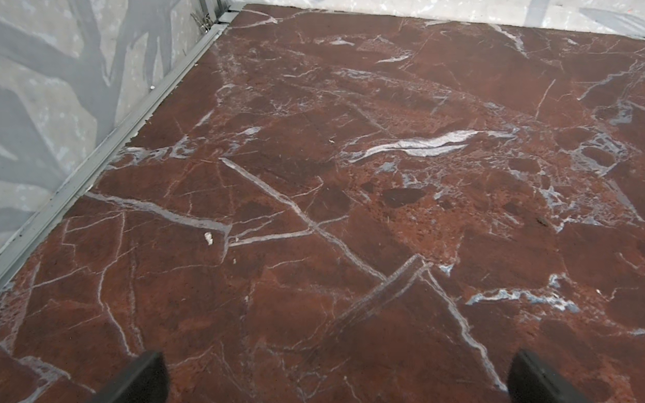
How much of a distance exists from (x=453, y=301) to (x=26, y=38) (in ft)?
1.131

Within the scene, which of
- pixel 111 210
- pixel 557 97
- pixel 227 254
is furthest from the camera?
pixel 557 97

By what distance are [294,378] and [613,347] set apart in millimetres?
152

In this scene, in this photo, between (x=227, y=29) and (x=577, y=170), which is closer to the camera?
(x=577, y=170)

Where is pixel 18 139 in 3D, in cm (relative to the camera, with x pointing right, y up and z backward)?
(-23.3, 4.6, -27.6)

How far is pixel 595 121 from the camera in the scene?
0.254 metres

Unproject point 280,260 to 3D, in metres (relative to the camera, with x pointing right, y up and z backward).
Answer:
(-0.023, -0.031, -0.203)

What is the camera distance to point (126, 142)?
0.882ft

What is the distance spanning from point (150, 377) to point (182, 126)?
0.218m

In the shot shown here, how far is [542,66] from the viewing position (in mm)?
298

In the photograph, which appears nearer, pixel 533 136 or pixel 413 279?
pixel 413 279

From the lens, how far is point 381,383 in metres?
0.164

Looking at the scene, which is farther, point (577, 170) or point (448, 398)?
point (577, 170)

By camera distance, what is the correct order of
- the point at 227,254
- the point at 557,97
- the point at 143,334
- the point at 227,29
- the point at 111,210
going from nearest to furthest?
1. the point at 143,334
2. the point at 227,254
3. the point at 111,210
4. the point at 557,97
5. the point at 227,29

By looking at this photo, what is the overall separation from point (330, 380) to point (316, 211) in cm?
9.0

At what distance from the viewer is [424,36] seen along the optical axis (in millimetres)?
337

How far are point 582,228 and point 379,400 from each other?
0.152 m

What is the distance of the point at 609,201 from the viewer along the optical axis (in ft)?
0.693

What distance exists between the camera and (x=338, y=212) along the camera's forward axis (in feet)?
0.721

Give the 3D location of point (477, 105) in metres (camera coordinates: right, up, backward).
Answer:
(0.127, 0.074, -0.273)

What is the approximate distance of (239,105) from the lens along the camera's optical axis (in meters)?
0.289

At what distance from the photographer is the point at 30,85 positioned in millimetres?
275

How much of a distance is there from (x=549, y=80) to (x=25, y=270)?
397 mm
